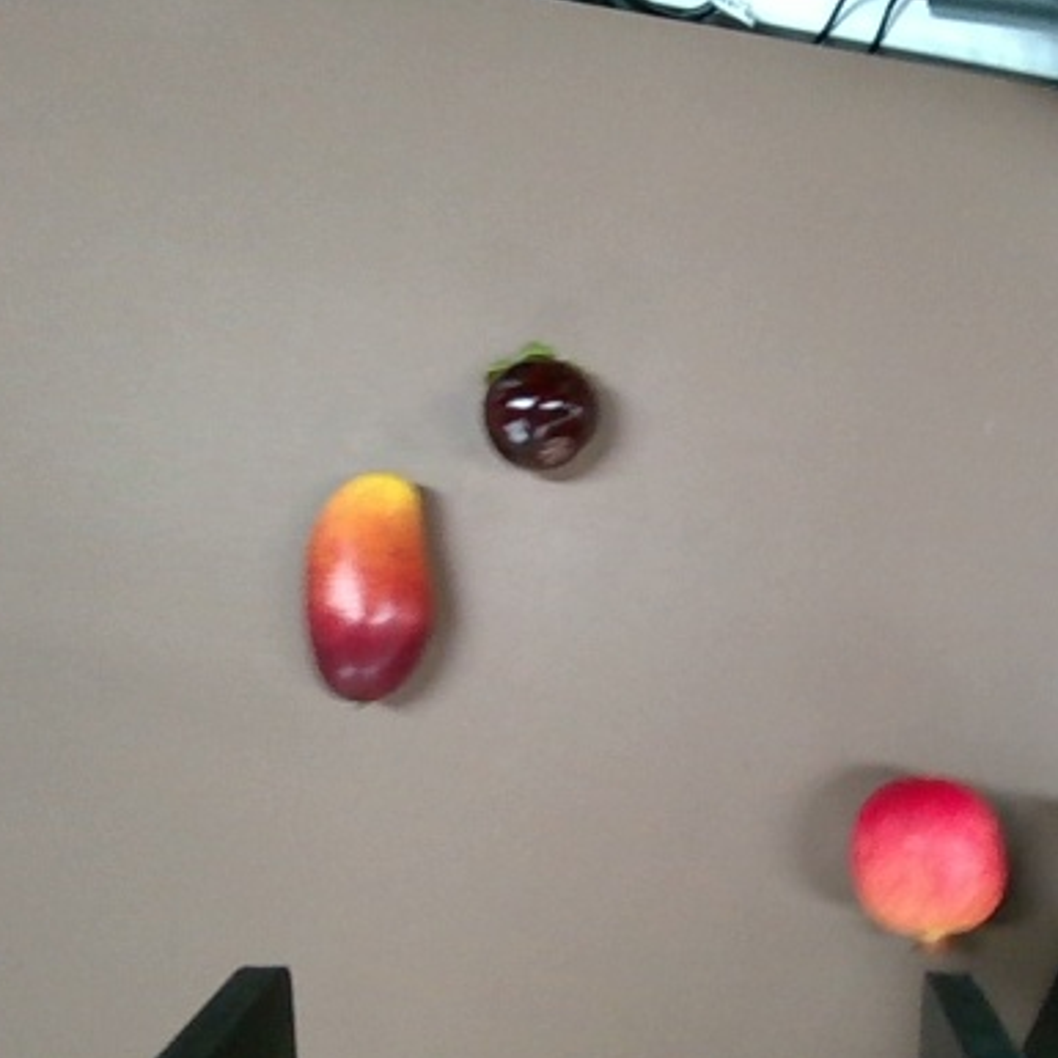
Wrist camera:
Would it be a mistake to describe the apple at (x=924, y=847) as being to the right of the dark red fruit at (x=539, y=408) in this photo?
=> no
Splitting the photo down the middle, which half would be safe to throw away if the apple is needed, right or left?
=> left
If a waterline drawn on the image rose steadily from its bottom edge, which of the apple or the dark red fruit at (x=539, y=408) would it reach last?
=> the dark red fruit
